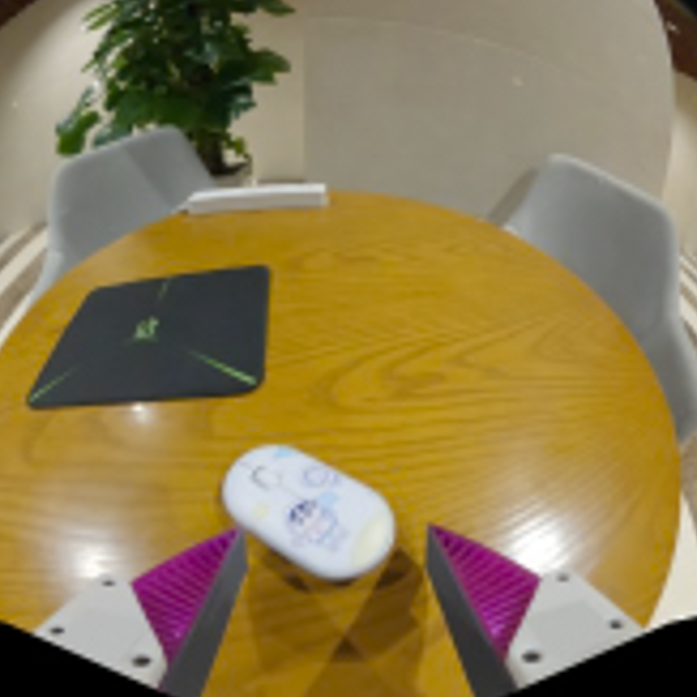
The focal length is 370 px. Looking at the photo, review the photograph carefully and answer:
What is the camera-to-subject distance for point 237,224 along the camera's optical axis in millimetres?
539

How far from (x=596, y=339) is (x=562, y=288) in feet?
0.35

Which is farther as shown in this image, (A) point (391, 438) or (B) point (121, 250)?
(B) point (121, 250)

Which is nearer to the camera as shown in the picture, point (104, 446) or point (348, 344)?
point (104, 446)

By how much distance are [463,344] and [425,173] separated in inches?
33.99

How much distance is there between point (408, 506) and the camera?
218 mm

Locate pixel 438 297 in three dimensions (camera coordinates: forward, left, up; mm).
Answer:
(397, -97, 57)

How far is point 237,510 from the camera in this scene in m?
0.20

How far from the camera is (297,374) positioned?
0.30m

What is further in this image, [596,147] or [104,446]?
[596,147]

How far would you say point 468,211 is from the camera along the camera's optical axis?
1105 millimetres

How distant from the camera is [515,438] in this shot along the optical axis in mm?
260

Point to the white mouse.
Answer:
(305,510)

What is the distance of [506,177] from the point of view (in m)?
1.03

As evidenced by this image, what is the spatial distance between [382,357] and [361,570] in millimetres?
186

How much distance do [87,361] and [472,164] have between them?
1.10 meters

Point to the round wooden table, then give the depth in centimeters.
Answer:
(502, 344), 34.3 centimeters

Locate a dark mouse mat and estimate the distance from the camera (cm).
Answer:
[151,331], 33.8 cm

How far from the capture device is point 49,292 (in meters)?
0.41

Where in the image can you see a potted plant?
(186, 44)

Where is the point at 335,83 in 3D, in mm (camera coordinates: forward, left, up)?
(822, 28, 727)
